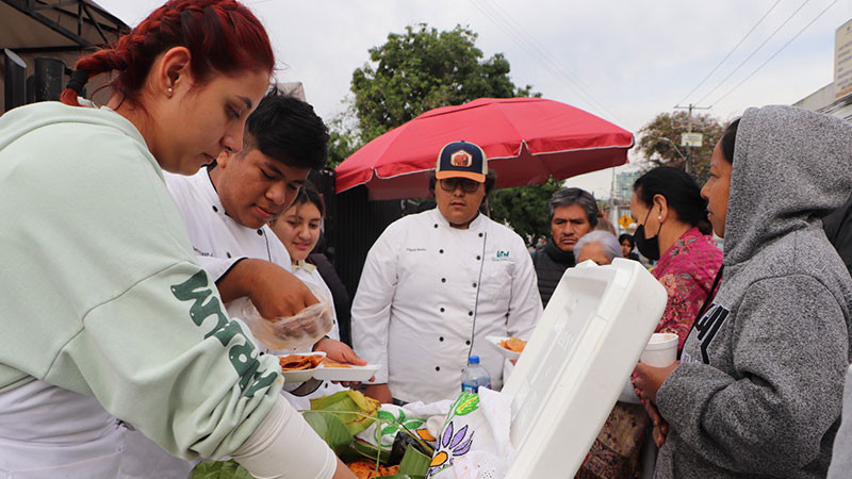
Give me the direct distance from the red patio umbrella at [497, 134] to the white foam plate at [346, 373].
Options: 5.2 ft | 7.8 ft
7.8 ft
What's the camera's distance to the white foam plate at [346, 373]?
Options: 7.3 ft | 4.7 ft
4.7 ft
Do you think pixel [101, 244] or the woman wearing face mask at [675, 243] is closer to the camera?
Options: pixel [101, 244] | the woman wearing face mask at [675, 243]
pixel [101, 244]
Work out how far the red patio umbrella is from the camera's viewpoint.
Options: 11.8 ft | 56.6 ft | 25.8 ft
11.8 ft
